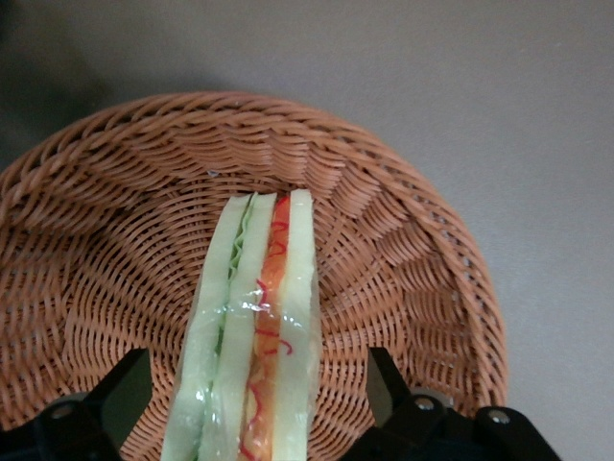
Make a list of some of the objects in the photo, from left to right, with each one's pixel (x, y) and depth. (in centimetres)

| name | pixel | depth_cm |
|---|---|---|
| brown wicker basket | [106, 226] | 21.7 |
| wrapped sandwich | [246, 387] | 13.7 |

